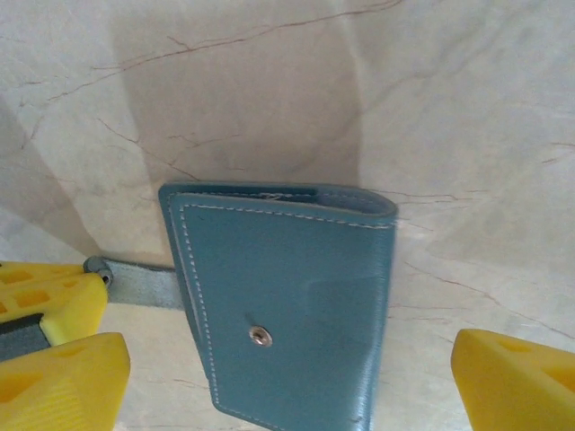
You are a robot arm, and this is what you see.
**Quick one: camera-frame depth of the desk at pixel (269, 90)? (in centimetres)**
10.3 cm

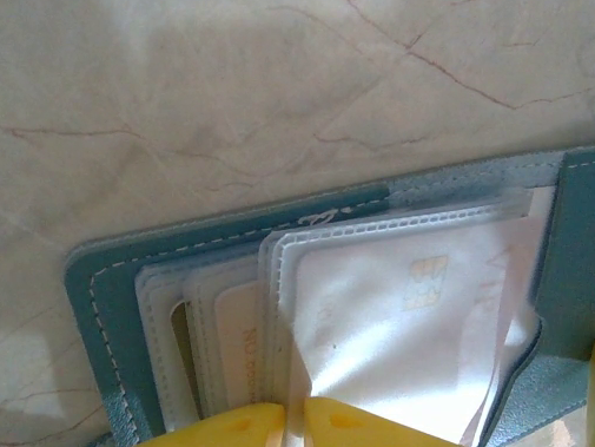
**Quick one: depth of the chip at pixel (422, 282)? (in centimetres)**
9.0 cm

